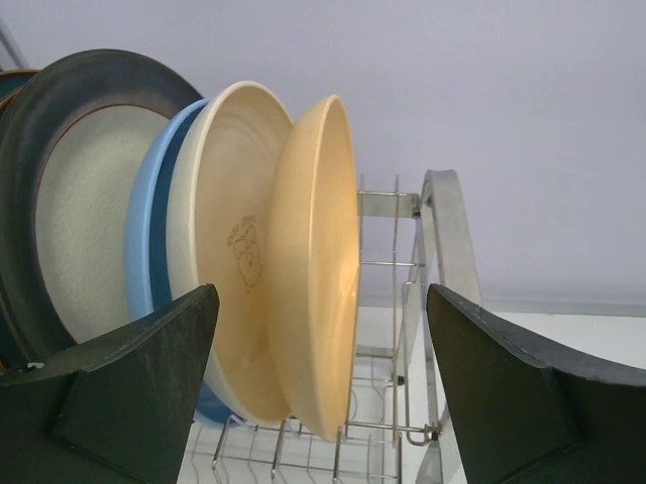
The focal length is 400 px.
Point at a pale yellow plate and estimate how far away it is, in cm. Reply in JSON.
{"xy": [232, 146], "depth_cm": 22.2}
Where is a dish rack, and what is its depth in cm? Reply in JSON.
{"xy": [243, 453], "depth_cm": 55.2}
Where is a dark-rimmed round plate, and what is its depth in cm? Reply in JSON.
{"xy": [88, 116], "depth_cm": 20.5}
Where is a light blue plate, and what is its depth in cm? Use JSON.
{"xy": [146, 267], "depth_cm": 16.2}
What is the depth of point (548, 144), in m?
0.48
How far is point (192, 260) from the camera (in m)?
0.15
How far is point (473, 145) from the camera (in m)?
0.49
